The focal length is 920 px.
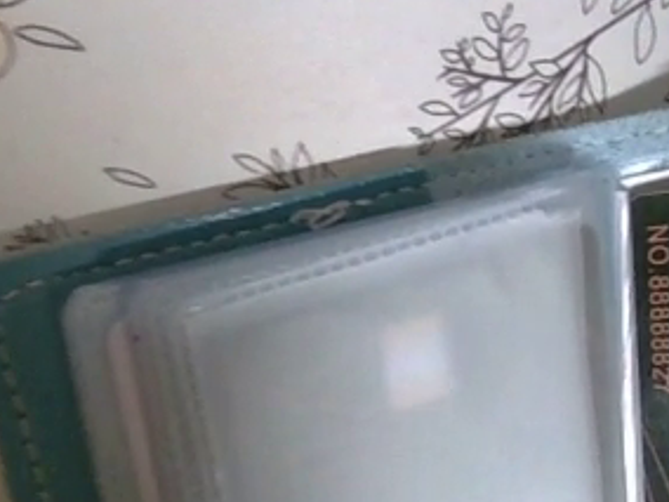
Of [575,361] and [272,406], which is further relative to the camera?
[575,361]

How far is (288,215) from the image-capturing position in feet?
0.367

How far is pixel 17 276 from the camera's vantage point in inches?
3.91

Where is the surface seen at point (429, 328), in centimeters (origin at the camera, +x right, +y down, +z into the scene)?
(1.2, 1.0, 11.8)

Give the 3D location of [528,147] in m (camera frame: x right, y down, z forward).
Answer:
(0.025, -0.013, 0.125)

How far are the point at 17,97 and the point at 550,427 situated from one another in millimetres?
82

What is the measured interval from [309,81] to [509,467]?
5.8 centimetres

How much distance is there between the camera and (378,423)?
0.116 meters

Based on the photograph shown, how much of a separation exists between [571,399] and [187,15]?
7.2cm

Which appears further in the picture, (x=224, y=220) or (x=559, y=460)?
(x=559, y=460)

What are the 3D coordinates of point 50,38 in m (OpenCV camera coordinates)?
(-0.031, -0.023, 0.098)

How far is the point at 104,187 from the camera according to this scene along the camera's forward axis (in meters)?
0.103

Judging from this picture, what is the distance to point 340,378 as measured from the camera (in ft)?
0.370

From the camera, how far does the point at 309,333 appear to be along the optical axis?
110 mm

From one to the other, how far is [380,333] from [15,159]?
0.157ft

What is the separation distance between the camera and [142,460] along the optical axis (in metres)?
0.104

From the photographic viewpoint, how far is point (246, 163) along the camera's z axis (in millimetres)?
110

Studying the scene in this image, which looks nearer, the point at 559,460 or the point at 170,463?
the point at 170,463

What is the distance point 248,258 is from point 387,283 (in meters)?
0.018

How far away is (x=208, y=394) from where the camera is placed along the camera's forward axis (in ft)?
0.345

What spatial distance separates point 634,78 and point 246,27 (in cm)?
5.7
